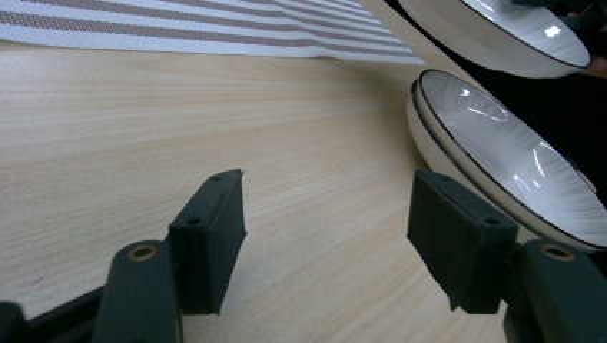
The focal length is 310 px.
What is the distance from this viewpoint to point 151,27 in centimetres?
19.3

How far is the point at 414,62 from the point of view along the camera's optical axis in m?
0.412

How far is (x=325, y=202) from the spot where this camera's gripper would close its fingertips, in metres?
0.055

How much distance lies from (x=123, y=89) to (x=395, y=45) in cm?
36.7

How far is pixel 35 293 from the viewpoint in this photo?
0.292 feet

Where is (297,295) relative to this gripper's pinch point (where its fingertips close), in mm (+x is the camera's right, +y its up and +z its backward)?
(-12, -43, -12)

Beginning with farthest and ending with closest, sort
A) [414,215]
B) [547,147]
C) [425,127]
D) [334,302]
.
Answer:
[547,147]
[425,127]
[334,302]
[414,215]

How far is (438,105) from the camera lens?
29.3cm

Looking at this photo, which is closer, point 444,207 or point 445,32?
point 444,207

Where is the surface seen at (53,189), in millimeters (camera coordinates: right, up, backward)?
(-88, -6, -109)

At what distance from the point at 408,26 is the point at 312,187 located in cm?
47.8

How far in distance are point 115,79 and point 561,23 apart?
346 mm

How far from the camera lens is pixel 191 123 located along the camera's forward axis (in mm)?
159

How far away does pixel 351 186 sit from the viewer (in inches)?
7.31

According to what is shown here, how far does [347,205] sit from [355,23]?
307mm

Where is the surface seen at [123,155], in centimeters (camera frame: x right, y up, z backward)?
(-7.6, 0.7, -13.0)

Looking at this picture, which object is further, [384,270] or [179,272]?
[384,270]

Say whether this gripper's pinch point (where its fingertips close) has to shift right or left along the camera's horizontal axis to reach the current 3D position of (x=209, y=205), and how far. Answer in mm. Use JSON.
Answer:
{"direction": "left", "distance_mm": 33}

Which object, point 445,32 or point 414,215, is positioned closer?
point 414,215

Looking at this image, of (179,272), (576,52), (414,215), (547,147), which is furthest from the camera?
(547,147)

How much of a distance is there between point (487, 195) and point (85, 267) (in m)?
0.201

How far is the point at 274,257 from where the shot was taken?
0.132 meters

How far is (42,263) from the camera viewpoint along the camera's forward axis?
94 millimetres

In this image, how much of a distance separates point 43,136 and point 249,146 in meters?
0.087

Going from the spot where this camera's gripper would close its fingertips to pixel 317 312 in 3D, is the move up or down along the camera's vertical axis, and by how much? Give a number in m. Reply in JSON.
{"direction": "down", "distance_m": 0.049}

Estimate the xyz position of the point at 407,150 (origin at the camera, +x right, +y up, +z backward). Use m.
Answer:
(0.082, 0.017, -0.246)

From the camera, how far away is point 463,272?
73 millimetres
